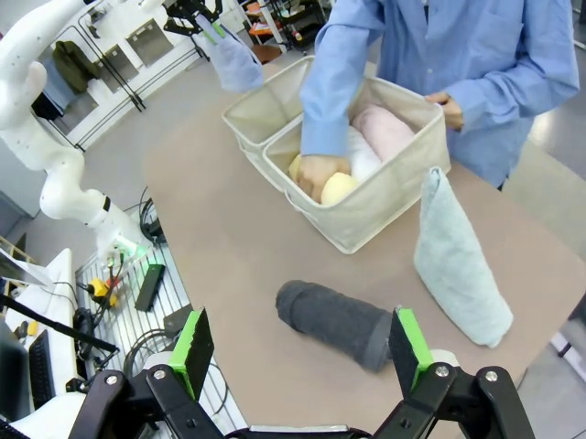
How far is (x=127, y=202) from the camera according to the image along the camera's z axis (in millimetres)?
2586

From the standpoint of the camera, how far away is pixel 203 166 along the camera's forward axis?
89.9 cm

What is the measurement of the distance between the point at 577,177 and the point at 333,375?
5.716 feet

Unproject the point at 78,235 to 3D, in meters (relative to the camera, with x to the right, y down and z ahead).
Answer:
(-2.022, 0.084, 2.670)

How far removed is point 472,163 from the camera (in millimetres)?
631

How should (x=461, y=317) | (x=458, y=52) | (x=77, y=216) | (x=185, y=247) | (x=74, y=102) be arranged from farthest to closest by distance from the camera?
(x=74, y=102), (x=77, y=216), (x=185, y=247), (x=458, y=52), (x=461, y=317)

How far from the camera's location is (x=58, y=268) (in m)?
1.064

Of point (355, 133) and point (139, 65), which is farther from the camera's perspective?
point (139, 65)

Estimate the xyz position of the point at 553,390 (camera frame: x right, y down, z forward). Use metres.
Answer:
(1.009, 0.636, 0.887)

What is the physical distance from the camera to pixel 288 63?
2.871 meters

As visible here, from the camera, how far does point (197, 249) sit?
73.3 cm

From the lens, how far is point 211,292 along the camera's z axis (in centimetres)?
65.2

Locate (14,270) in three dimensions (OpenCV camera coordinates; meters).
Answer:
(-0.864, 0.135, 0.761)

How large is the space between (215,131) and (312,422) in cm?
84.7

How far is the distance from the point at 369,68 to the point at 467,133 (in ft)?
7.029

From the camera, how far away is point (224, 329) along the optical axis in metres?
0.592

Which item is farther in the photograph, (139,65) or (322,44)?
(139,65)

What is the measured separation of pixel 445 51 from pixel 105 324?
3.830ft

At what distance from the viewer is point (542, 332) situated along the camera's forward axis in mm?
379

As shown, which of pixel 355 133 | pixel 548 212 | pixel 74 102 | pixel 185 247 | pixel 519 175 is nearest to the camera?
pixel 355 133

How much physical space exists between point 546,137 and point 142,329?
85.45 inches

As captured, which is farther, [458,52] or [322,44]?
[322,44]

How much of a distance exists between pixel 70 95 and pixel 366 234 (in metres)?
4.272
